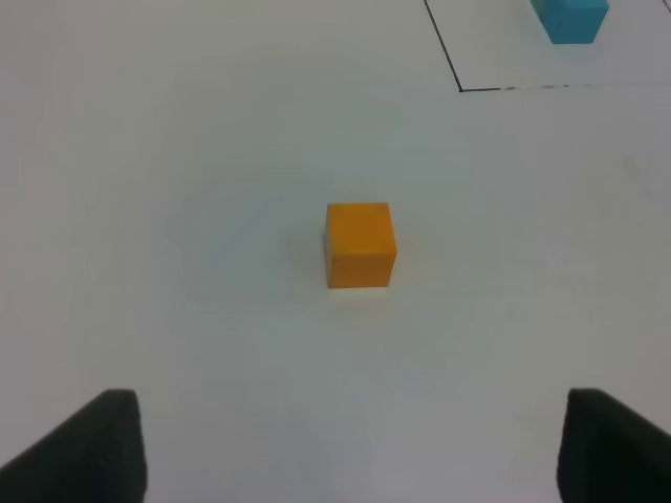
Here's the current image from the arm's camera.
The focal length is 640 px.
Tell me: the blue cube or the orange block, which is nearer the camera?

the orange block

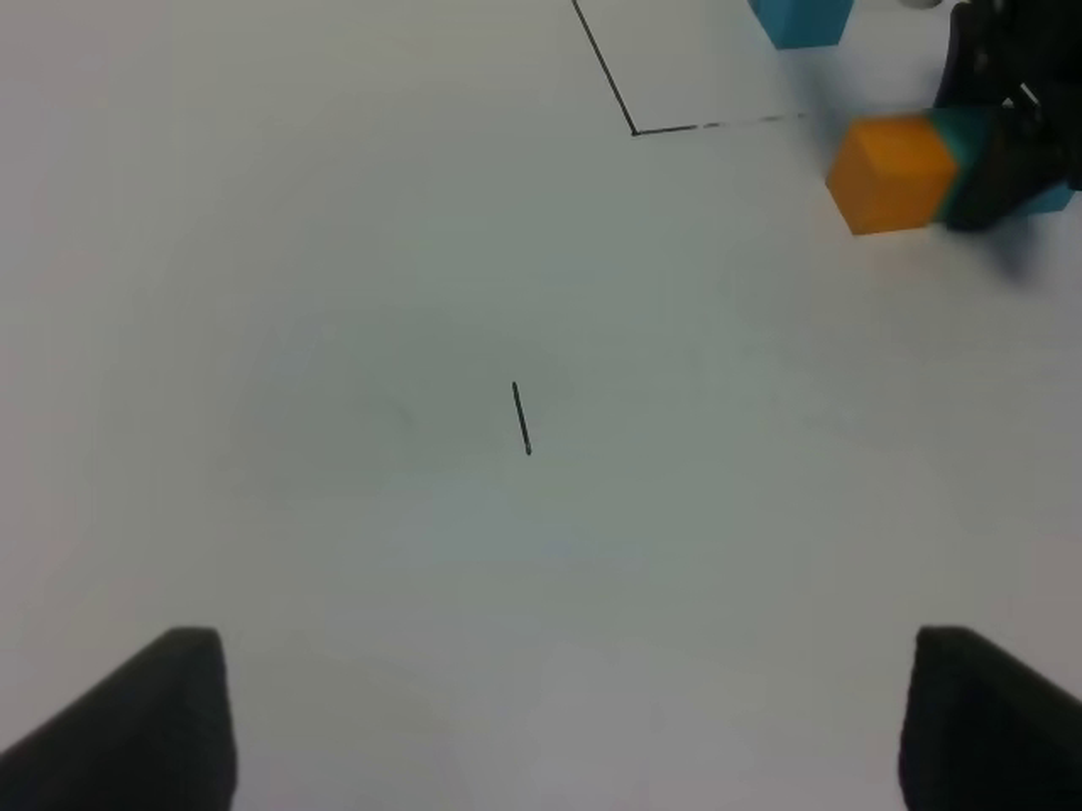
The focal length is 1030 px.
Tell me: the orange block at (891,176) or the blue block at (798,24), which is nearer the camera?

the orange block

